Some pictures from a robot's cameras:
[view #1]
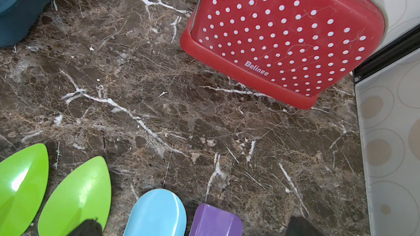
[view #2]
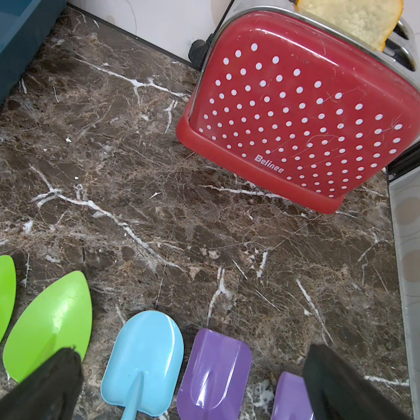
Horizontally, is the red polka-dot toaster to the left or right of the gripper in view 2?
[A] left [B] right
[B]
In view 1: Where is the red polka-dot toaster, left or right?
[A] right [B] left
[A]
